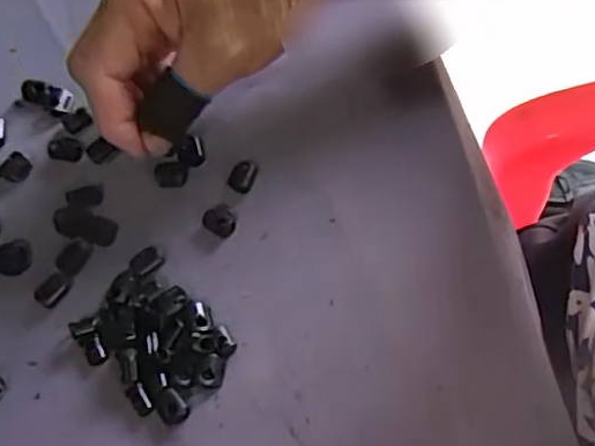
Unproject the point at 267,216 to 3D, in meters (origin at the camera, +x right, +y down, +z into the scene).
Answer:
(-0.013, -0.002, 0.335)

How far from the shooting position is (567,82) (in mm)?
480

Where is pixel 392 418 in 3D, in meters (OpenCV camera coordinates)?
(0.042, 0.087, 0.274)

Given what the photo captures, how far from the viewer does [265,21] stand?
298 mm

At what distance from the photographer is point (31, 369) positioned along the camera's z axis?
1.032ft

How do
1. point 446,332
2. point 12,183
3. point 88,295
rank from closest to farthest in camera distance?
1. point 446,332
2. point 88,295
3. point 12,183

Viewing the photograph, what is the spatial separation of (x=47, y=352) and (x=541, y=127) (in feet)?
0.95

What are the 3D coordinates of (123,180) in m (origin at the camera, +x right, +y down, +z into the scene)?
(-0.087, -0.019, 0.358)

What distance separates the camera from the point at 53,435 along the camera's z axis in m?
0.30

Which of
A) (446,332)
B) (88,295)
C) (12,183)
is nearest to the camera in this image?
(446,332)

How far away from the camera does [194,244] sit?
0.33 m

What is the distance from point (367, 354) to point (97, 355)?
0.12 m

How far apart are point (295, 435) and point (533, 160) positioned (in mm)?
223

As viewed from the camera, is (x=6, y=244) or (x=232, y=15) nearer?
(x=232, y=15)

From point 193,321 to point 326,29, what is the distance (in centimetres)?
17.4

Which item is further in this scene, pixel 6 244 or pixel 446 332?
pixel 6 244

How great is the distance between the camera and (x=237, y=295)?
31.5 cm

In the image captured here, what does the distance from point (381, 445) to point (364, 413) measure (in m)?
0.02

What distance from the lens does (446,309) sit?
0.29 m

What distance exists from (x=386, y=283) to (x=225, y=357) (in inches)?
3.22

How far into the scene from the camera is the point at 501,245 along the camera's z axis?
315 mm

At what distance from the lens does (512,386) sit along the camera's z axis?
274mm
